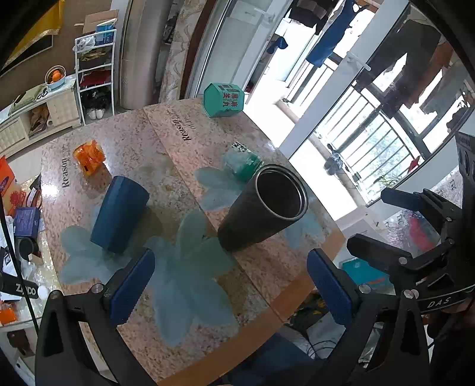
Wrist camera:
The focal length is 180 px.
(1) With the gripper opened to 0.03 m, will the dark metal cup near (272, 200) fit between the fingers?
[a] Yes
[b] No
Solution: b
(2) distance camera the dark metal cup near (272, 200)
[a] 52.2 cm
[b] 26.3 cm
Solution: b
